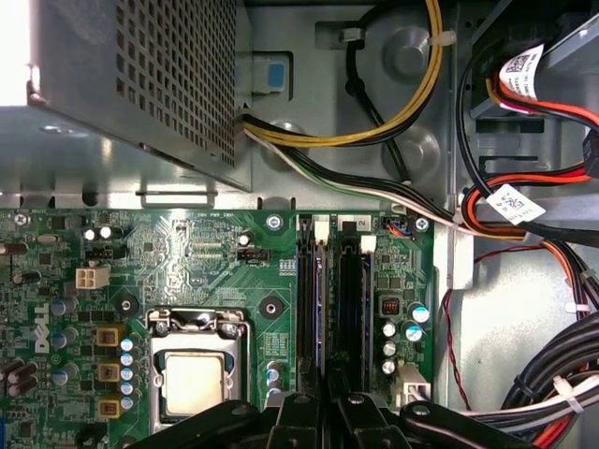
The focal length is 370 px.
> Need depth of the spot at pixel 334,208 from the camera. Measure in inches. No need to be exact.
Close to 8 inches.
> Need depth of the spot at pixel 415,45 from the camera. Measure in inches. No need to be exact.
Close to 7 inches.
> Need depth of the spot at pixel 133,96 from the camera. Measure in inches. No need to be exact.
Close to 3 inches.
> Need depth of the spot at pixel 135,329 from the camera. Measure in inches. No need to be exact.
Close to 7 inches.
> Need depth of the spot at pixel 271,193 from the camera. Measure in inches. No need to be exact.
Close to 8 inches.
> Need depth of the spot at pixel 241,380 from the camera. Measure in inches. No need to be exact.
Close to 7 inches.
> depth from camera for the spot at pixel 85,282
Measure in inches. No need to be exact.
Looks like 7 inches.
